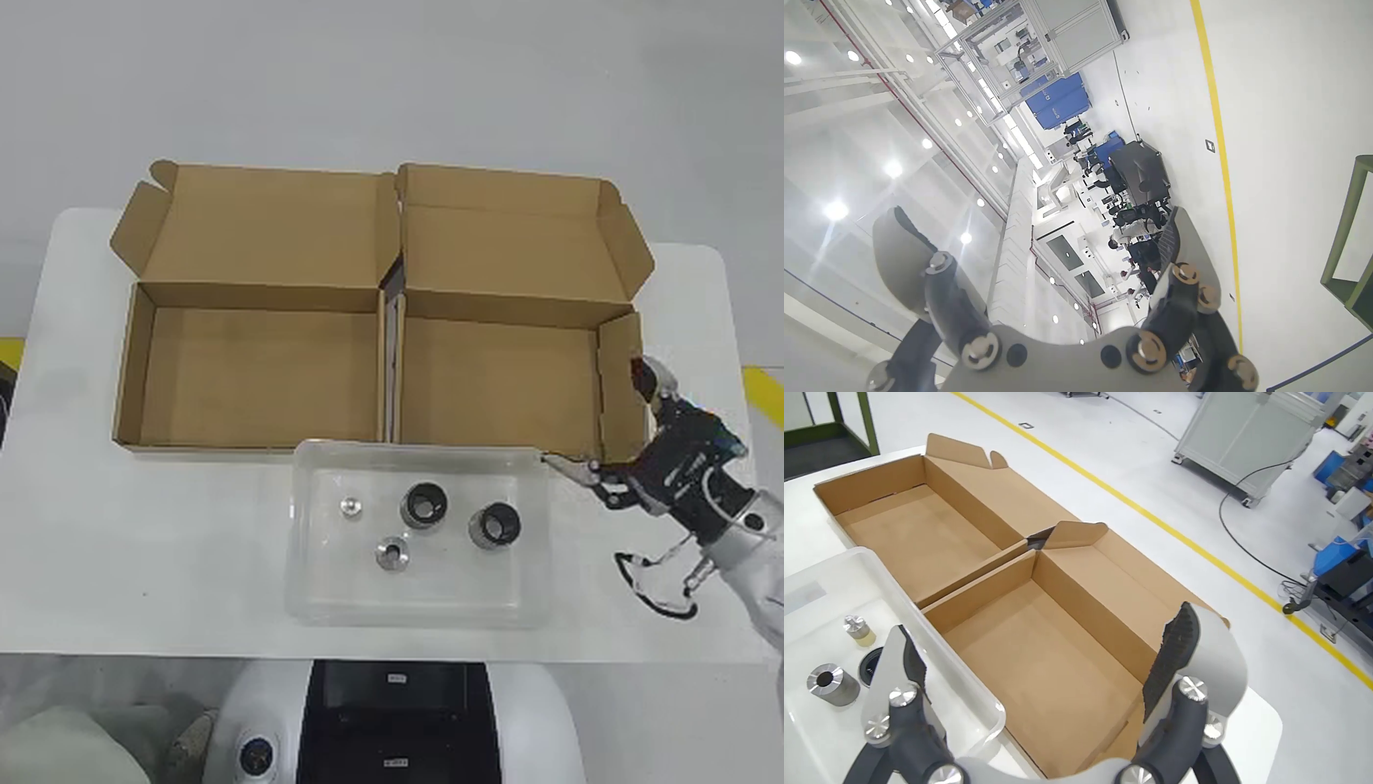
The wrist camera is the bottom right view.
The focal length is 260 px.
please estimate depth for the cylinder at x=832, y=684
(in inches) Roughly is fine.
11 inches.

Edge to edge, how wide is the cylinder at x=832, y=684 in inches? Roughly is fine.
2 inches.

